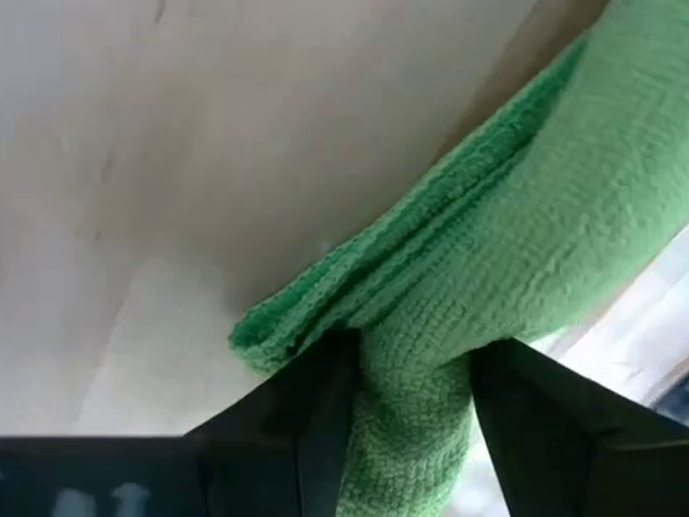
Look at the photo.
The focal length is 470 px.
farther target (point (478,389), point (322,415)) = point (478,389)
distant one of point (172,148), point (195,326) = point (195,326)
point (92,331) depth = 9 cm
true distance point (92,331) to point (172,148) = 4 cm
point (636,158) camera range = 8 cm
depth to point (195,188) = 8 cm
